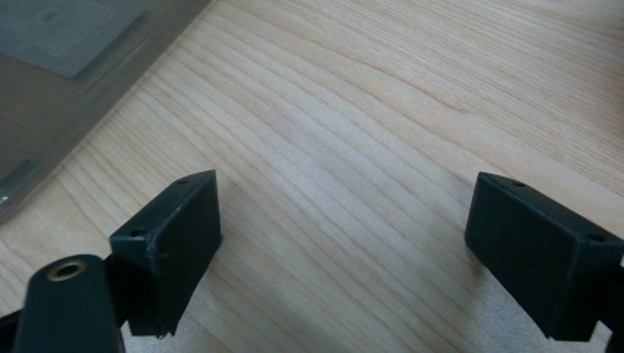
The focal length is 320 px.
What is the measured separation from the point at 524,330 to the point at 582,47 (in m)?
0.128

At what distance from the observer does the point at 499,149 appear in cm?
11.7

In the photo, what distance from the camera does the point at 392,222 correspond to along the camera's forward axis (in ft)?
0.341

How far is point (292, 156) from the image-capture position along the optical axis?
0.380ft

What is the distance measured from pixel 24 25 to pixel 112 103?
0.072 metres

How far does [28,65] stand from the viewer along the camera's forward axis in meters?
0.138

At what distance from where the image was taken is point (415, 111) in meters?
0.125

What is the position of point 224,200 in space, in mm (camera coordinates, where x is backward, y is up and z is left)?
(-108, -8, 29)

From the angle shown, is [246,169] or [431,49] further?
[431,49]

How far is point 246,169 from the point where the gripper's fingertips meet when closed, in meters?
0.033

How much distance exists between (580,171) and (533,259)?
6.7 centimetres

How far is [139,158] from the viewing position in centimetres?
11.6

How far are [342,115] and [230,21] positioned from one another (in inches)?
2.98

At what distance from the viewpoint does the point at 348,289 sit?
9.4 cm

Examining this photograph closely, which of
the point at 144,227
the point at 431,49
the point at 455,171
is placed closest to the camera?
the point at 144,227

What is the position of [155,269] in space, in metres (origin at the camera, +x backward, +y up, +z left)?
(-0.061, -0.018, 0.030)

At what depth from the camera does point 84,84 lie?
13.2 cm

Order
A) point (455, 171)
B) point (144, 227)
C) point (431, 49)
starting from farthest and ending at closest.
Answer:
point (431, 49) → point (455, 171) → point (144, 227)

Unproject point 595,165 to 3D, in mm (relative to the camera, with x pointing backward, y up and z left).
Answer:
(-113, 4, -101)

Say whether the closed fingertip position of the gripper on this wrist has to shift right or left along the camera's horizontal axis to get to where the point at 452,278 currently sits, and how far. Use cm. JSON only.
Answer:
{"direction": "right", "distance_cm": 3.3}

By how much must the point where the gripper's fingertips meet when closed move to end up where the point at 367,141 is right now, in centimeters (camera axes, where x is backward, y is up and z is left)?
(-0.6, 1.9, -1.2)

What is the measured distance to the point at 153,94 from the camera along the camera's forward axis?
0.426ft

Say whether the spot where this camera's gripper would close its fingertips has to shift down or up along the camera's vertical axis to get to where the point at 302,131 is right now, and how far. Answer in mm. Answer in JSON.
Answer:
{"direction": "up", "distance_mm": 23}

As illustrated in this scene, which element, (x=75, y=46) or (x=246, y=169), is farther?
(x=75, y=46)

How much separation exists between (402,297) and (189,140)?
9.1 centimetres

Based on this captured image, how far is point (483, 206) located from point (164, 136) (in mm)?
110

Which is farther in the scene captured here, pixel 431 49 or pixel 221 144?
pixel 431 49
